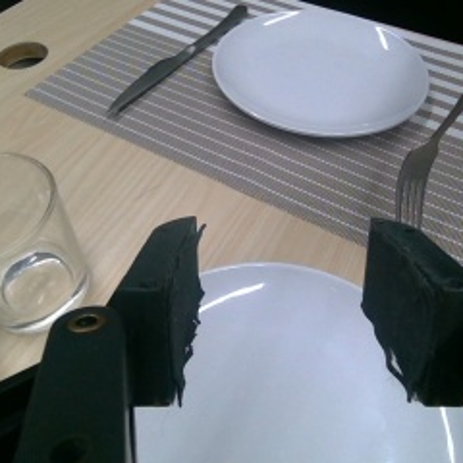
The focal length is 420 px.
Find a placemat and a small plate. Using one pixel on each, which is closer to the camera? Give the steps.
Placemat: at (274, 145), depth: about 35.4 cm
Small plate: at (321, 72), depth: about 40.7 cm
Compare the depths: 35.4 < 40.7
Closer to the camera: placemat
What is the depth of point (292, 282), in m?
0.256
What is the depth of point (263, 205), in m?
0.315
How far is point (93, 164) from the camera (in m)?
0.336
